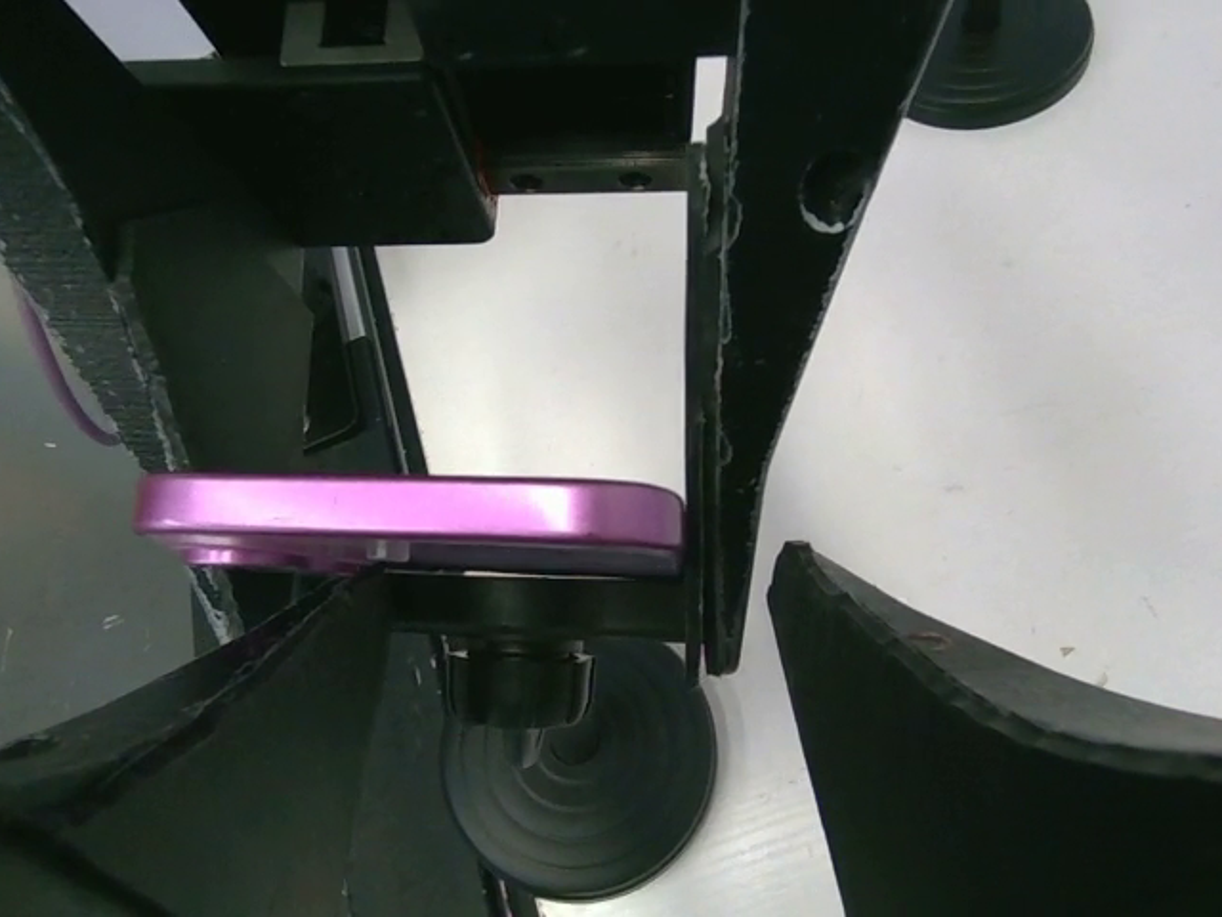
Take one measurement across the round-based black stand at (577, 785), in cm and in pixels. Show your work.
Actual size ≈ 11.4 cm
Endpoints: (472, 843), (708, 714)
Apparent size = √((708 - 472)² + (843 - 714)²) = 269 px
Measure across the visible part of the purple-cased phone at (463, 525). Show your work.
Actual size ≈ 6.7 cm
Endpoints: (134, 521), (682, 529)
Apparent size = √((682 - 134)² + (529 - 521)²) = 548 px
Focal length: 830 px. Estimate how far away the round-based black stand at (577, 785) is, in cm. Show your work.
Depth = focal length × actual size / apparent size = 830 × 11.4 / 269 = 35.2 cm
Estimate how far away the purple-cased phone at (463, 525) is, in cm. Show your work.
Depth = focal length × actual size / apparent size = 830 × 6.7 / 548 = 10.1 cm
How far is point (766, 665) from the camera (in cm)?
34.5
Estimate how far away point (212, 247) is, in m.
0.128
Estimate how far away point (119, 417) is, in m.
0.116
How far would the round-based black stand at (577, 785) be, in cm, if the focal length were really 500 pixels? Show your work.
Depth = focal length × actual size / apparent size = 500 × 11.4 / 269 = 21.2 cm
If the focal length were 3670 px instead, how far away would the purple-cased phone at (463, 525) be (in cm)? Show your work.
Depth = focal length × actual size / apparent size = 3670 × 6.7 / 548 = 44.9 cm
